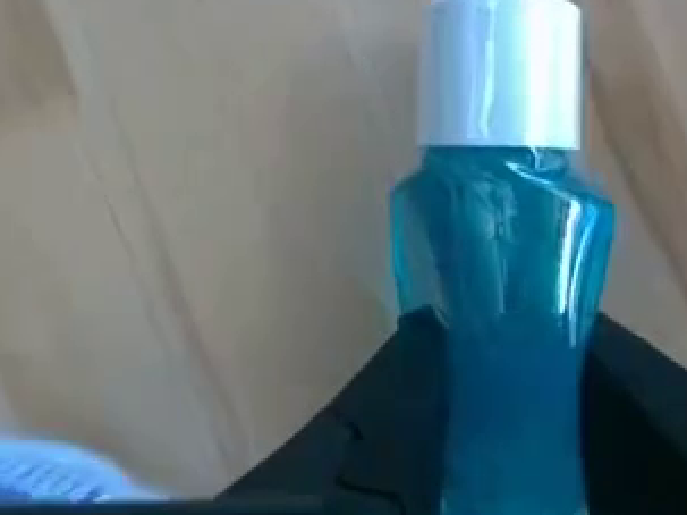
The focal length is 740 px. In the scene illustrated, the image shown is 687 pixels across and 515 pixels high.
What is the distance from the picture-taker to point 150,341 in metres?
0.10

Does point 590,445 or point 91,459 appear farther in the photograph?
point 91,459

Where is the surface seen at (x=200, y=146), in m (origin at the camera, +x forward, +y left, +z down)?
(0.098, 0.018, -0.015)

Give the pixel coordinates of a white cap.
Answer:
(499, 71)

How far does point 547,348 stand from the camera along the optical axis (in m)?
0.08

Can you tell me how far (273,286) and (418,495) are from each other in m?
0.04

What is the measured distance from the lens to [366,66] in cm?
9.0

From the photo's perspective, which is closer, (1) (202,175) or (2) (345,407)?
(2) (345,407)

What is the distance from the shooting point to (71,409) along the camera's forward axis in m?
0.11

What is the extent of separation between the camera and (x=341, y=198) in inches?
3.70

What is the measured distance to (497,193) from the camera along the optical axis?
0.266ft

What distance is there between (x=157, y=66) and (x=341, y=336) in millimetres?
42

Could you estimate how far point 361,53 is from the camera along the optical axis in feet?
0.29

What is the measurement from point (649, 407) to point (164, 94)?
0.07 m

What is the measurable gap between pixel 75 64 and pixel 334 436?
62 millimetres

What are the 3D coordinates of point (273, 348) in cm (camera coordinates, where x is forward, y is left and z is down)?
(10.0, 0.9, 1.2)

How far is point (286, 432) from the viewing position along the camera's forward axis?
101mm
